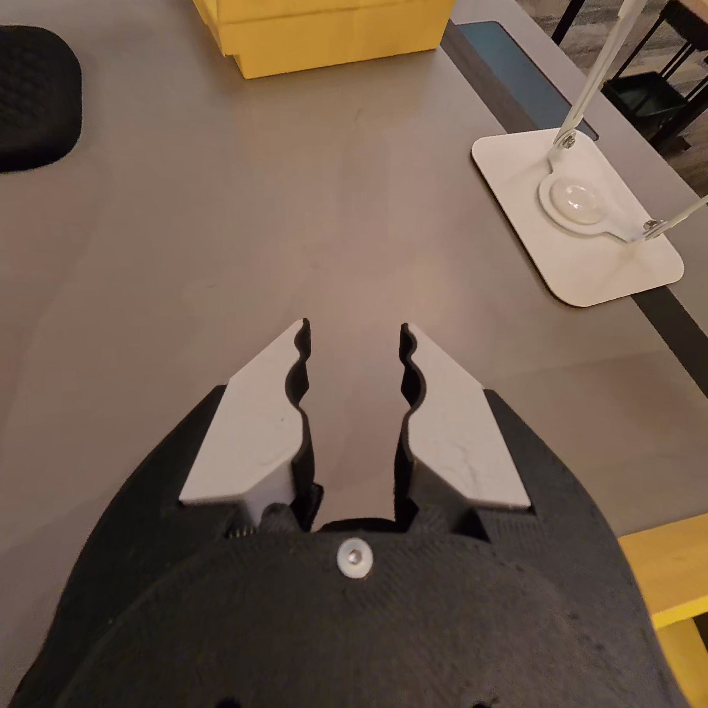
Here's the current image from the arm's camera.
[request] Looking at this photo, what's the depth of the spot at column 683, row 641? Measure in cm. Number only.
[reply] 19.7
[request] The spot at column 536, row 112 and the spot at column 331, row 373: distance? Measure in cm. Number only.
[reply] 43.3
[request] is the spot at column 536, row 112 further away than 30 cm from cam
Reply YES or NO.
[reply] YES.
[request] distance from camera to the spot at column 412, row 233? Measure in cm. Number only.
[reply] 29.3
